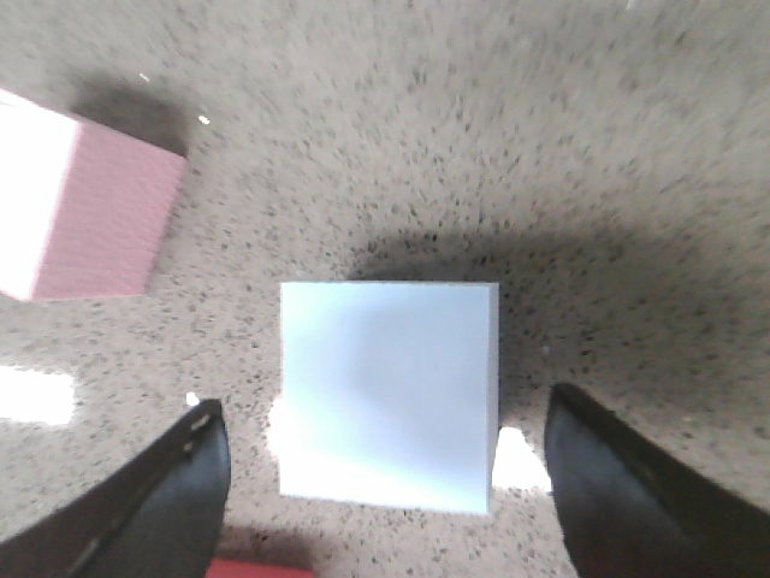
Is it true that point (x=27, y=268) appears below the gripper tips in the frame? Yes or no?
No.
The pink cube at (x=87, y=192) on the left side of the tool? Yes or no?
Yes.
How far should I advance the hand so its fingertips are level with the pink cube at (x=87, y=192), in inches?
I'd say 3.7 inches.
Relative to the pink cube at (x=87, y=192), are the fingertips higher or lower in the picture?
In the picture, the fingertips appear lower than the pink cube at (x=87, y=192).
